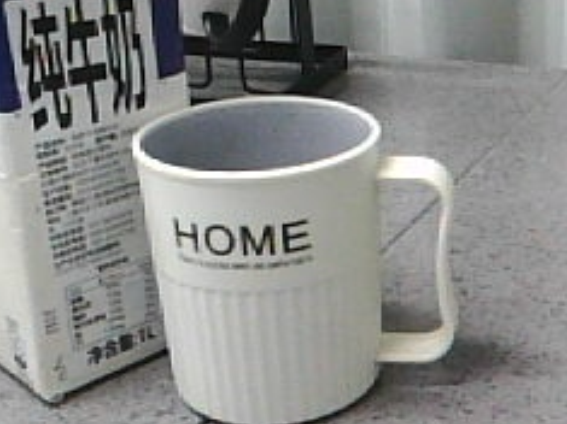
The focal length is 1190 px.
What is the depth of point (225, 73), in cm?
79.8
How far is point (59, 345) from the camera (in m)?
0.42
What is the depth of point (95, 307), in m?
0.42
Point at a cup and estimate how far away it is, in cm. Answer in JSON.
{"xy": [256, 184], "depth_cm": 36.6}
